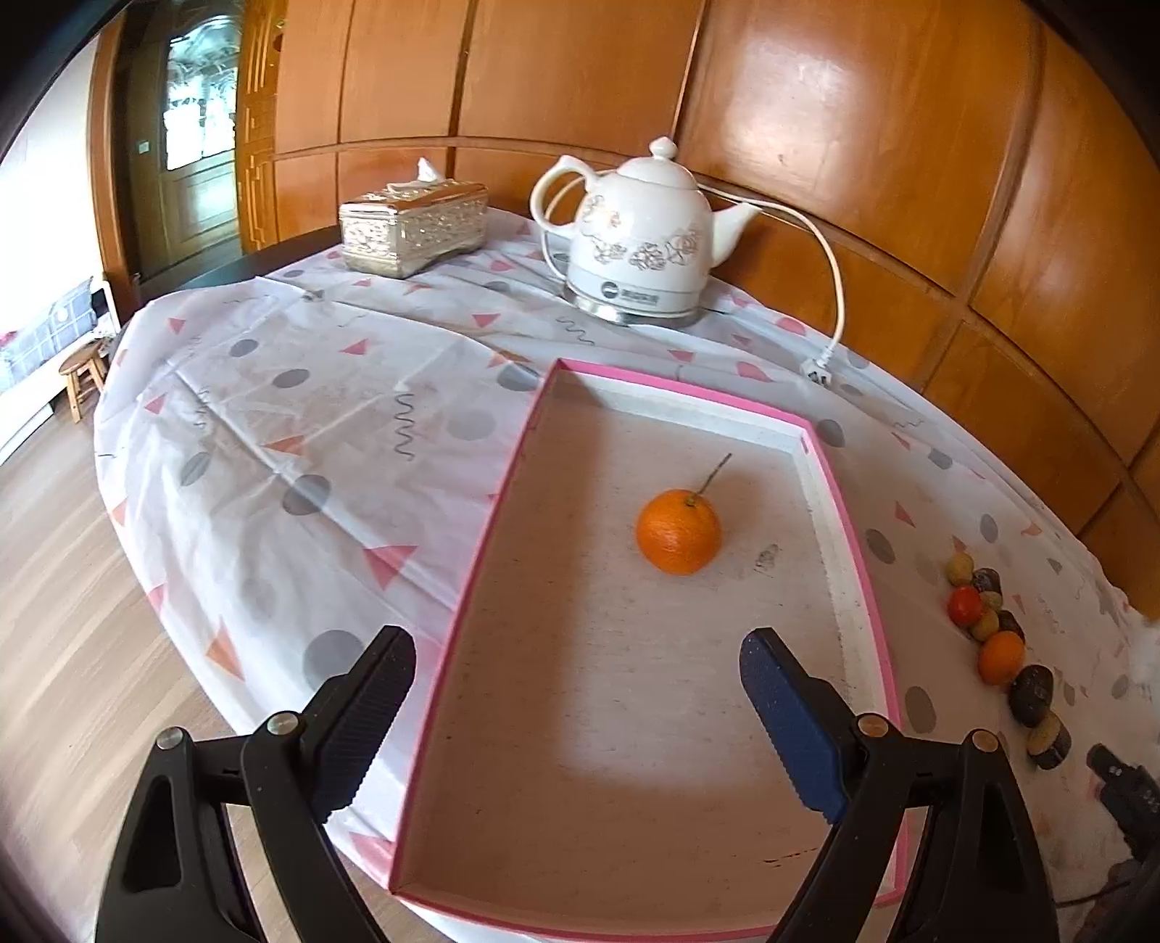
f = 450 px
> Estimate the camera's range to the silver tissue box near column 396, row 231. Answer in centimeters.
39.5
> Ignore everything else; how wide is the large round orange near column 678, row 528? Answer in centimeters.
3.8
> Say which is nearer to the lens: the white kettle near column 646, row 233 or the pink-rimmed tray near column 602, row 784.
pink-rimmed tray
